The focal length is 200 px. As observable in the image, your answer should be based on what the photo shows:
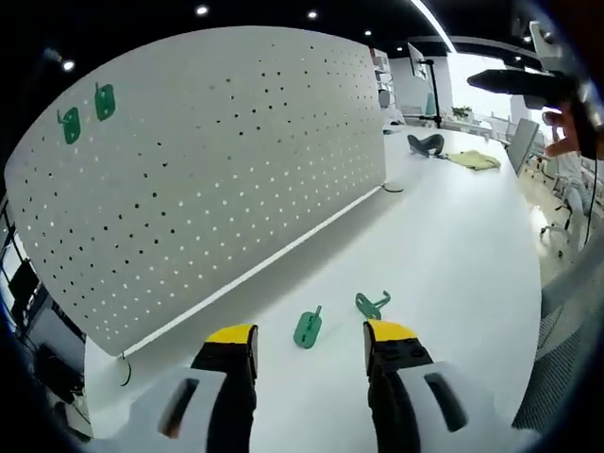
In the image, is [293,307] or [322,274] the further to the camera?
[322,274]

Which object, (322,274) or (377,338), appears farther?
(322,274)

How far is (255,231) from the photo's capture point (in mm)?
285

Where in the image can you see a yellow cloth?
[474, 160]

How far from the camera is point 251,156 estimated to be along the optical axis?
24.2 cm

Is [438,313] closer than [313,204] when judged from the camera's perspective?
Yes

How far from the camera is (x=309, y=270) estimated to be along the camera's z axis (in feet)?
0.96

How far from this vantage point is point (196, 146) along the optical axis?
0.19 meters

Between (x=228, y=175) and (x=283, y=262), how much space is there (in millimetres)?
160

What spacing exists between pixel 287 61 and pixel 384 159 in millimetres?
337

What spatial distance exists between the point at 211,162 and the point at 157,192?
7.6 centimetres

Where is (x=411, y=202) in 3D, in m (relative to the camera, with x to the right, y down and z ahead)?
(0.230, -0.063, 0.393)

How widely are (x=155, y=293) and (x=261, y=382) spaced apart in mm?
180

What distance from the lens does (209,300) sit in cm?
26.4

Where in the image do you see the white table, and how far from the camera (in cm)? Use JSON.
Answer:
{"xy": [453, 255], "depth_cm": 24.5}

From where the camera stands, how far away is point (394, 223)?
0.34m

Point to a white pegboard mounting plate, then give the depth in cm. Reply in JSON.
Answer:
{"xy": [217, 179], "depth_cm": 22.3}

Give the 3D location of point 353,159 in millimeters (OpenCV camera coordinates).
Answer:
(93, -145, 376)

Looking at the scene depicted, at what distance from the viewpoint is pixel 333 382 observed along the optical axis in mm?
151

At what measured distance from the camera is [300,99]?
25.4 cm
